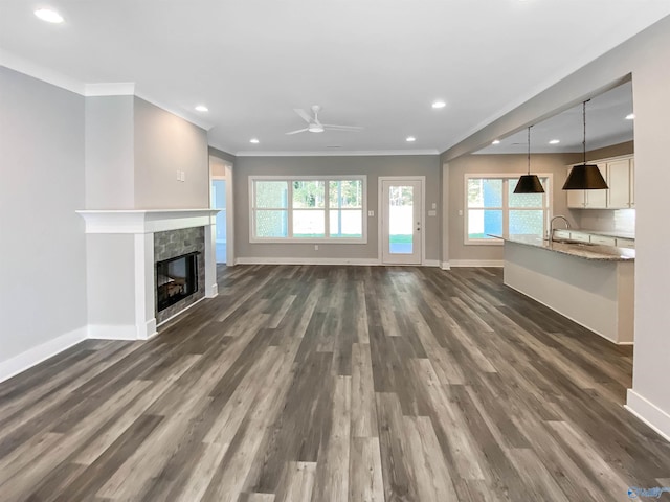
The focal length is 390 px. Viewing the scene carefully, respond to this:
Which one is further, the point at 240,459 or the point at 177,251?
the point at 177,251

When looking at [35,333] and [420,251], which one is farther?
[420,251]

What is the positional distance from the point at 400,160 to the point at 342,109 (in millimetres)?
4010

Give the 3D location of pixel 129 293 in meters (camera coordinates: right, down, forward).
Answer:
(-2.08, 0.43, 3.94)

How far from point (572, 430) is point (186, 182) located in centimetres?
474

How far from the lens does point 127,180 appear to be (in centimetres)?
390

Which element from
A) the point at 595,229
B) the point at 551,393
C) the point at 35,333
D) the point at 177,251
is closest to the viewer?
the point at 551,393

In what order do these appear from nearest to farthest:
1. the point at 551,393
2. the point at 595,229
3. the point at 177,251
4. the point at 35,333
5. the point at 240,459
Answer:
the point at 240,459 → the point at 551,393 → the point at 35,333 → the point at 177,251 → the point at 595,229

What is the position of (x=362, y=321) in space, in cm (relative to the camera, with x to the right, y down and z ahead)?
(32, 81, 449)

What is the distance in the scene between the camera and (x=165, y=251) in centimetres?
446

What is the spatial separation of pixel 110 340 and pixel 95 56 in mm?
2604

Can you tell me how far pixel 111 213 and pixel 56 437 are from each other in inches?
86.5

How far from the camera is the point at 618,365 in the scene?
320 cm

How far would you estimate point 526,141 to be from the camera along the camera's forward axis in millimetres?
7395

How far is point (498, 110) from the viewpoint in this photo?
15.9 feet

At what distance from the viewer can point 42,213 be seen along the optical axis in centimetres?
337

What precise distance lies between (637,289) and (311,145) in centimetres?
627

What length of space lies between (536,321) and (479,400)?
2.24 m

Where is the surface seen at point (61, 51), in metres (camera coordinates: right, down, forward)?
(-2.13, -1.55, 3.03)

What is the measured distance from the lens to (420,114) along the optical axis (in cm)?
514

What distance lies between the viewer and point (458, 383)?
2.90 m

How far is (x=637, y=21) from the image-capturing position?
2.44m

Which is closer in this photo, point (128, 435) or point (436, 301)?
point (128, 435)
